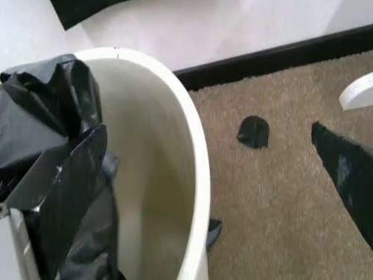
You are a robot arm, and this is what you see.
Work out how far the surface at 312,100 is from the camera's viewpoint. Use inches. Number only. 20.4
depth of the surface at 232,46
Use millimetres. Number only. 520
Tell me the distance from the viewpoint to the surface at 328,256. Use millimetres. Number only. 393
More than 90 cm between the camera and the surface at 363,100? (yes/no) no
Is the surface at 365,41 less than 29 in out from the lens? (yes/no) yes
